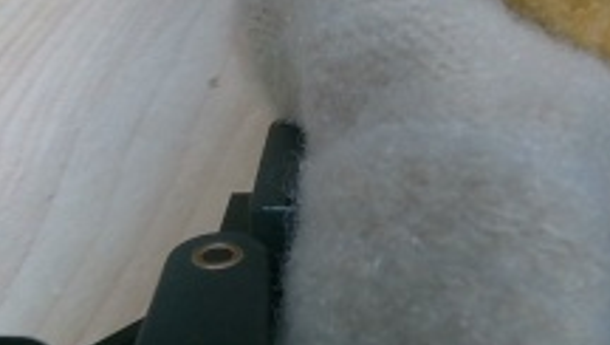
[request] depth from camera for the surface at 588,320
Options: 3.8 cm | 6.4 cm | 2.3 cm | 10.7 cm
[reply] 6.4 cm
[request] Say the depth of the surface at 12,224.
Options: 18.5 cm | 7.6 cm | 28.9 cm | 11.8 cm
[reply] 18.5 cm
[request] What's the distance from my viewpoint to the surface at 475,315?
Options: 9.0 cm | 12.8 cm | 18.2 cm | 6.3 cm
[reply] 6.3 cm
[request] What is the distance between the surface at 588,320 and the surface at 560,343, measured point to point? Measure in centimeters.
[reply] 0.5 cm
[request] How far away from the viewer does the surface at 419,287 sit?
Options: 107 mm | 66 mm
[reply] 66 mm
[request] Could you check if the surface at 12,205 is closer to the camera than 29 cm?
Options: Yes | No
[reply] Yes
